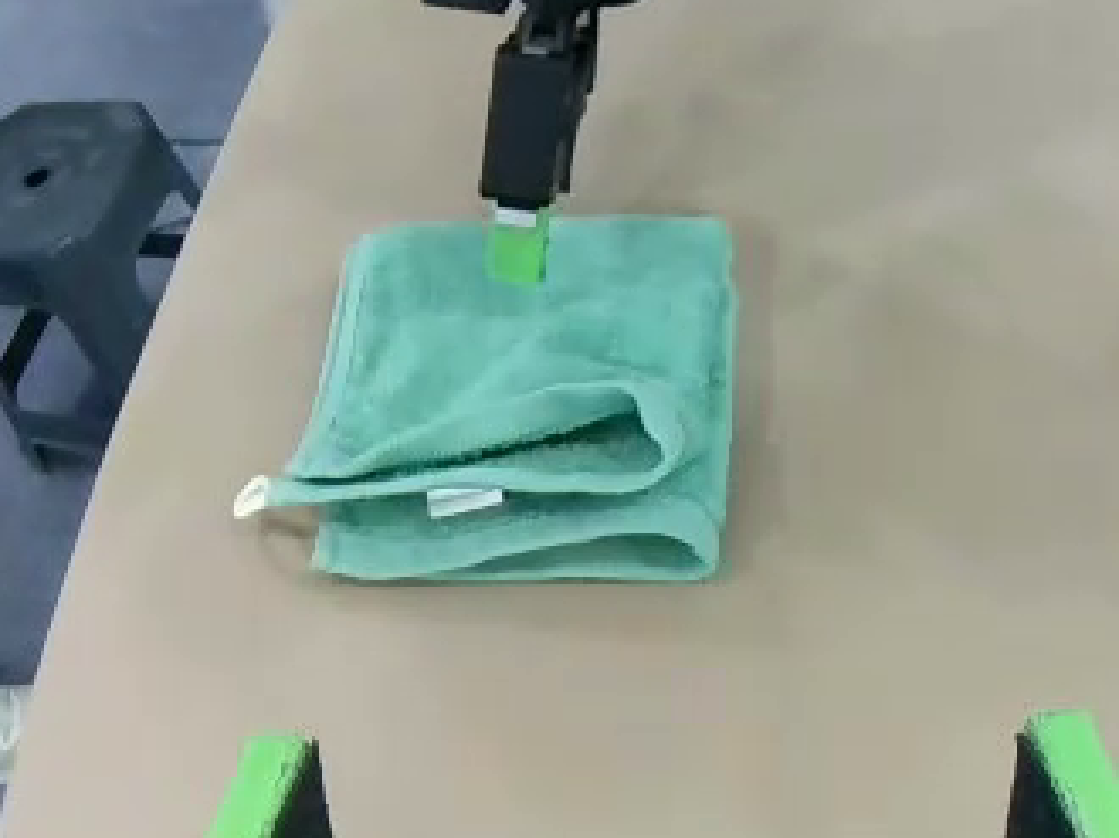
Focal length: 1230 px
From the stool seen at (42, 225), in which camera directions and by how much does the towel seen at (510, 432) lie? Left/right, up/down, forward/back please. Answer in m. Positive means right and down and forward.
[+0.662, +0.233, -0.803]

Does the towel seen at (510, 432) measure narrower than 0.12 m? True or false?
False.

